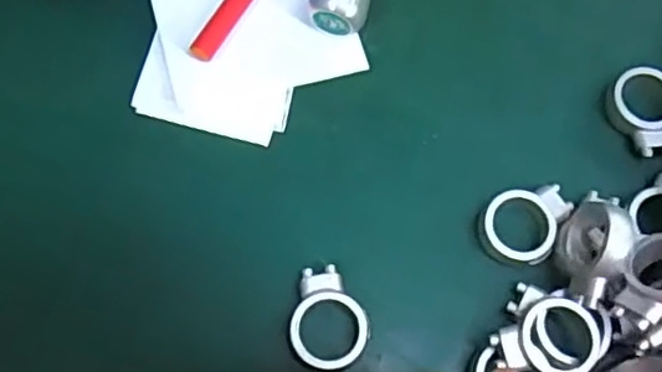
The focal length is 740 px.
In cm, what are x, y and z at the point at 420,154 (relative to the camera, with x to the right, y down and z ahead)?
(3.3, -1.2, 27.2)

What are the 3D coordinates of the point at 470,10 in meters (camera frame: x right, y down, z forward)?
(0.056, -0.071, 0.291)

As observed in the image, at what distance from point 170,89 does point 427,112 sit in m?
0.096

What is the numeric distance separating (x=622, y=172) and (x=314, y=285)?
0.398ft

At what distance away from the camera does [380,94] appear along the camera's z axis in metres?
0.278

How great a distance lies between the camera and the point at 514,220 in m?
0.257

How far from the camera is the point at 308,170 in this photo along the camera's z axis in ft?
0.886

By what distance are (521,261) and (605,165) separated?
52 mm

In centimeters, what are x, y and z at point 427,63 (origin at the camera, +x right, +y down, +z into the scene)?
(3.7, -4.7, 28.1)

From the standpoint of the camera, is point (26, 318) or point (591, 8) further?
point (591, 8)

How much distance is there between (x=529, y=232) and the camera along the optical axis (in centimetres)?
25.7

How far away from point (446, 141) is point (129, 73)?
0.399 feet

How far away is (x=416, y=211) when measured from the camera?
267mm

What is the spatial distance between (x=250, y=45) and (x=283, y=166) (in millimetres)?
49

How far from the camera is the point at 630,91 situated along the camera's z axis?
0.275 m

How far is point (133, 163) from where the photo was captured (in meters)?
0.273

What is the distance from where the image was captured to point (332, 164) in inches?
10.67

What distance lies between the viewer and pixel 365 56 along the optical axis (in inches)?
11.14

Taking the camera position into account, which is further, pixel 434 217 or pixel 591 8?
pixel 591 8
